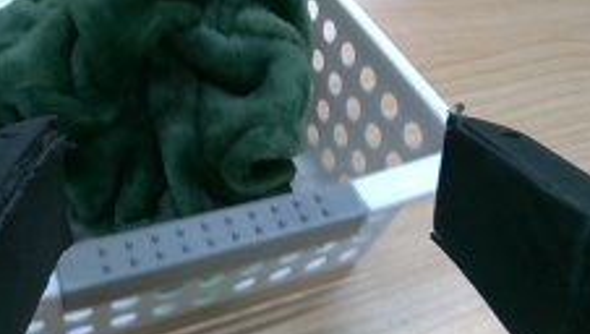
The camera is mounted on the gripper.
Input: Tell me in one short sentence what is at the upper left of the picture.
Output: It is a crumpled, dark green plush cloth.
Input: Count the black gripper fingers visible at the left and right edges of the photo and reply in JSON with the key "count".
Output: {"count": 2}
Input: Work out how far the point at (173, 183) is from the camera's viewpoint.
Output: 7.5 in, roughly.
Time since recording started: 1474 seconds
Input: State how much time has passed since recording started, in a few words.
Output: 1474 seconds
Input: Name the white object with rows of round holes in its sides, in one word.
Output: Basket
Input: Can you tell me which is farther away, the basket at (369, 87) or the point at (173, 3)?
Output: The basket at (369, 87) is the farther one.
